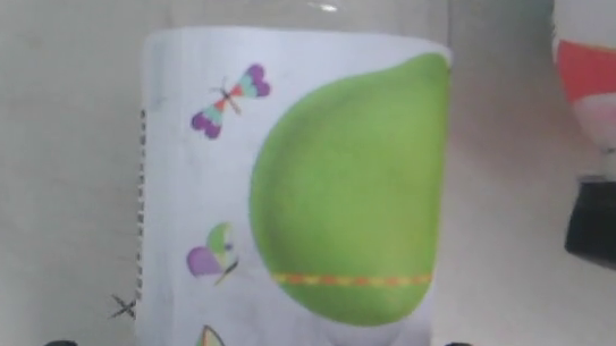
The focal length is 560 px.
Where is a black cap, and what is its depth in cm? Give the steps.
Pixel: (596, 220)
Edges: (593, 177), (593, 260)
Apparent size = 260 - 177 = 83 px
Actual size ~ 1.8 cm
Depth = focal length * actual size / apparent size = 560 * 1.8 / 83 = 12.1 cm
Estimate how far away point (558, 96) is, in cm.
15.8
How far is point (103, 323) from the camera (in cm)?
16.2
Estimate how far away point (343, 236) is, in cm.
9.7
